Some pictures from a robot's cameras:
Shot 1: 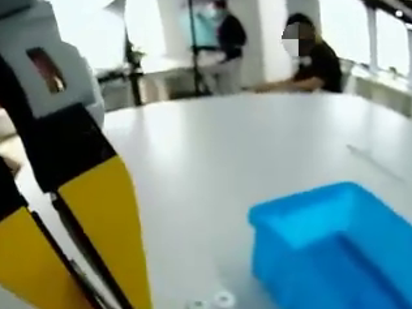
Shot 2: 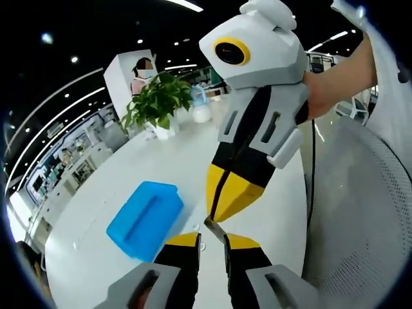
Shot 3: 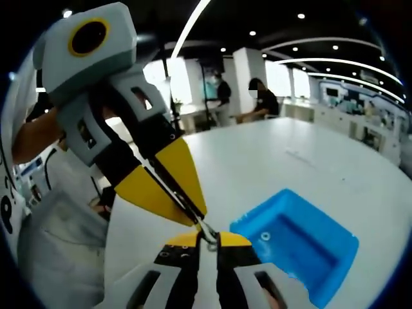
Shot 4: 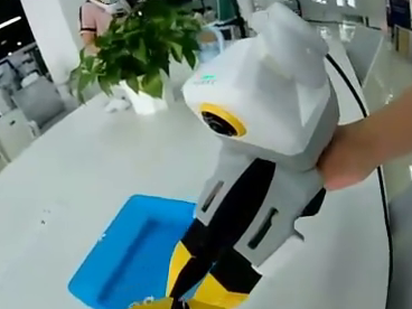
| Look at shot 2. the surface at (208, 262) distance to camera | 7.0 in. |
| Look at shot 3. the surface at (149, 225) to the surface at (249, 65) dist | 154.2 in. |
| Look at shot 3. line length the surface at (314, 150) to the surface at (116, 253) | 26.2 in. |
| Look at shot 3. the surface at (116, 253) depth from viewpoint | 6.7 in. |
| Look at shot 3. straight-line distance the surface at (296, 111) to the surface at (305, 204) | 119.1 in. |
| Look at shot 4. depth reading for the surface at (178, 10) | 22.1 in. |
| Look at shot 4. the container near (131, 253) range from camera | 11.7 in. |
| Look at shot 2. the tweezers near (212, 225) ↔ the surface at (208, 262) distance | 4.6 in. |
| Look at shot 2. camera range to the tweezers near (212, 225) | 4.6 in. |
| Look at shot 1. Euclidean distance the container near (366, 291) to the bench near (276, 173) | 7.9 in. |
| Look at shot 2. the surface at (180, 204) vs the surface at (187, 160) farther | The surface at (187, 160). |
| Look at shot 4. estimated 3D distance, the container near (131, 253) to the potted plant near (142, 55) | 16.3 in. |
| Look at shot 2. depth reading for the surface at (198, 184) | 13.2 in. |
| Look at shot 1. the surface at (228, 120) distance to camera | 23.2 in. |
